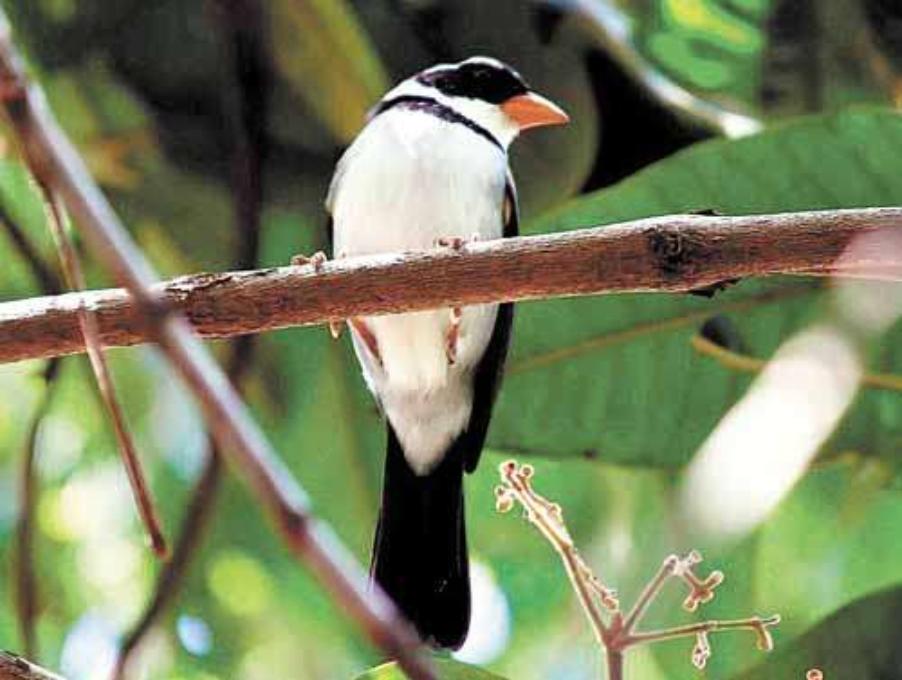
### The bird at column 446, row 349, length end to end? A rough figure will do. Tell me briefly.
It's about 148 millimeters long.

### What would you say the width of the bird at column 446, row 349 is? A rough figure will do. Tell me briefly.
About 42 millimeters, judging by the image.

